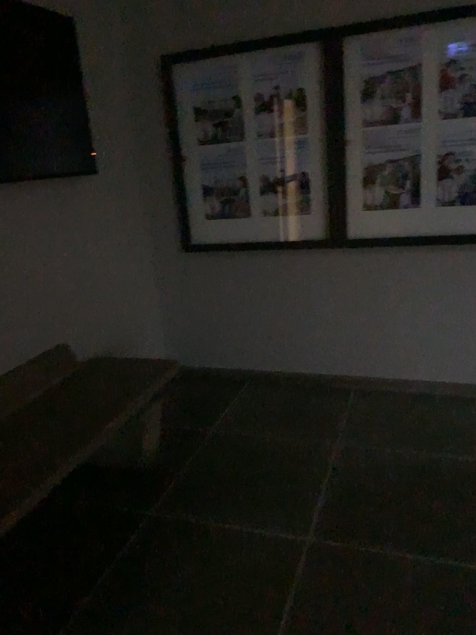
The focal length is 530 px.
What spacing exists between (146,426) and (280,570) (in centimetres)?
127

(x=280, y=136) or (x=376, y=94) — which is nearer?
(x=376, y=94)

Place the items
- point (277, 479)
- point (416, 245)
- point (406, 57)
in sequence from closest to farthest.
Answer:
point (277, 479) < point (406, 57) < point (416, 245)

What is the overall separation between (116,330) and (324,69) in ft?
6.12

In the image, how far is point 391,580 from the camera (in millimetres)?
1772

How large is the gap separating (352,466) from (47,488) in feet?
4.45

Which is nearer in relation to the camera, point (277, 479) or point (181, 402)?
point (277, 479)

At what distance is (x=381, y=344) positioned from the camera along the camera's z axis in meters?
3.11

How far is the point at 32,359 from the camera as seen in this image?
240cm

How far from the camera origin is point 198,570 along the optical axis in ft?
6.21

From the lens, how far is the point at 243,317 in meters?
3.37

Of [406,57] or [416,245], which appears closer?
[406,57]

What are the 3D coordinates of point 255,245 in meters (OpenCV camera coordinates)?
(0.11, -0.39, 3.15)

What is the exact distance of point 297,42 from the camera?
2.76 m

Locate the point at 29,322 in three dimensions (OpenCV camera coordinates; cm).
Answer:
(-94, 5, 240)

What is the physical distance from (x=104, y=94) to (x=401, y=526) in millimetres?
2695

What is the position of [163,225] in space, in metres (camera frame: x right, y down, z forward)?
(-0.47, -0.54, 3.34)

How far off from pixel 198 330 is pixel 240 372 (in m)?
0.40

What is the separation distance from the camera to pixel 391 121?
2.73m

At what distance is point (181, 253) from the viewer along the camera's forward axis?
3393mm

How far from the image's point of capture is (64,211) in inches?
105

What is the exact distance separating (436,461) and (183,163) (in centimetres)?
215

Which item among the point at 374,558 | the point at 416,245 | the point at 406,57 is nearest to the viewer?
the point at 374,558
